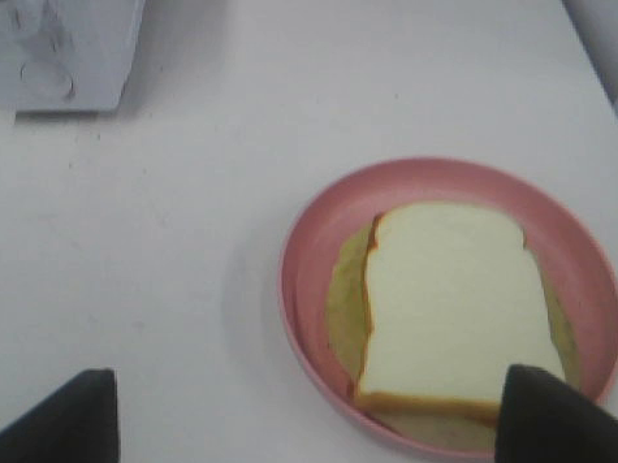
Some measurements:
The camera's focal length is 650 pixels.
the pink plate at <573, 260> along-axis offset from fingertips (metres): 0.284
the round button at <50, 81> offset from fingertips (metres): 0.181 left, 0.013 up, 0.395 forward
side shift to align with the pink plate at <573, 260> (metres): 0.177 right
